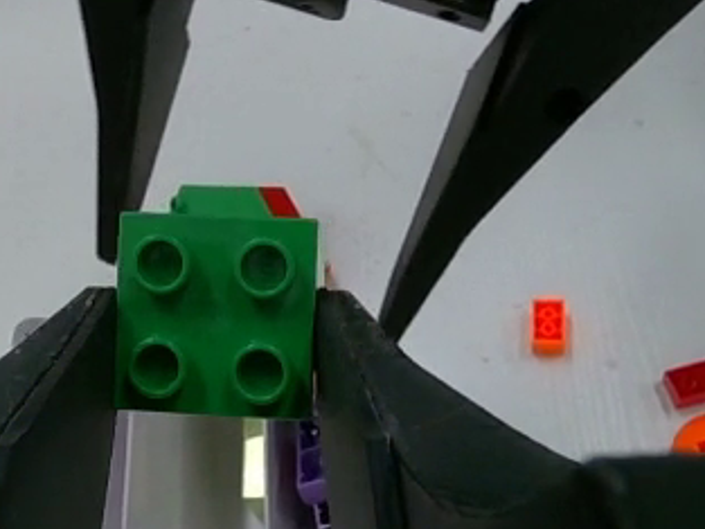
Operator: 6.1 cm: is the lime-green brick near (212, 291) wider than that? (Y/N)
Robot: N
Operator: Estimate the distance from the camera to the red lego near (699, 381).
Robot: 40 cm
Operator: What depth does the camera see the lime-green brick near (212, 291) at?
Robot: 14 cm
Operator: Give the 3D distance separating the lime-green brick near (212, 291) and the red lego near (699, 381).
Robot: 35 cm
